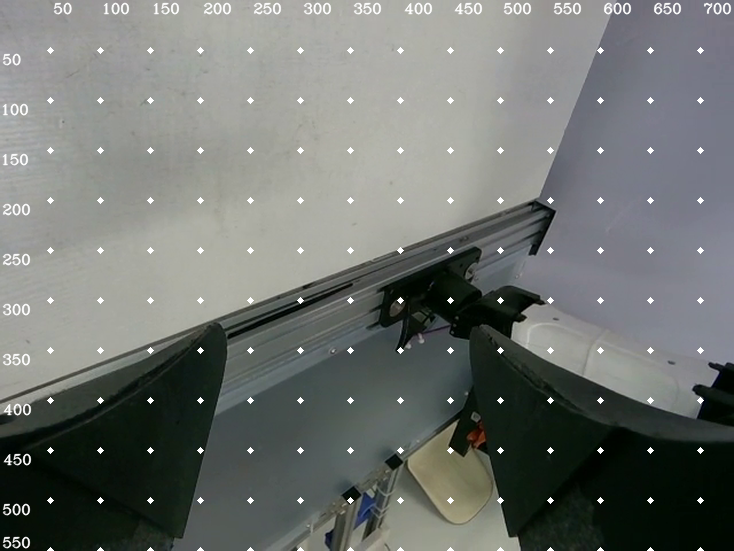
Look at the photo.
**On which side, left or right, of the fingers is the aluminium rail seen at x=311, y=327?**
left

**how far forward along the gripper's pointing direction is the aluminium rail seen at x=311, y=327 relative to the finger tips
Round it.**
20 cm

